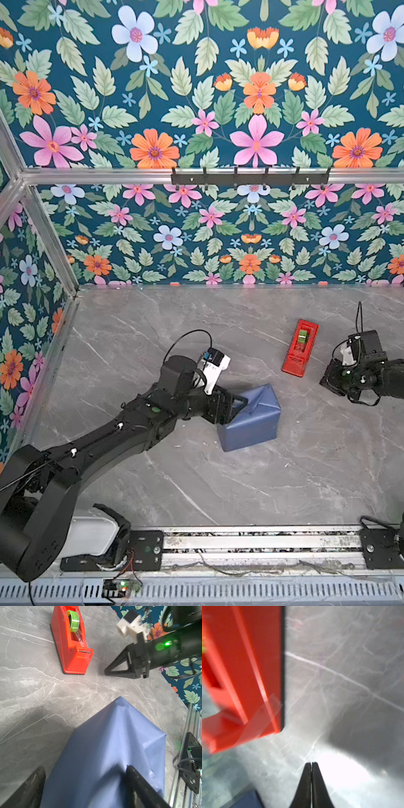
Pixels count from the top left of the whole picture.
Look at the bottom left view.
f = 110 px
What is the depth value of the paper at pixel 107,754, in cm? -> 9.4 cm
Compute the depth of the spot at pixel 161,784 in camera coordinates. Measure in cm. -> 10.8 cm
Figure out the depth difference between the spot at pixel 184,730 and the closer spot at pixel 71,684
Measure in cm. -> 23.2 cm
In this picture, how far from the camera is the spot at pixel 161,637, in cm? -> 25.0 cm
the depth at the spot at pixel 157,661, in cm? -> 25.4 cm
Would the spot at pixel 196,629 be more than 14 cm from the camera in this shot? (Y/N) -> Y
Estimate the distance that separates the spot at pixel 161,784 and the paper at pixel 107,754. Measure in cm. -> 5.7 cm
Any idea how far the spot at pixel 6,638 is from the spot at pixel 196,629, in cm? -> 36.4 cm
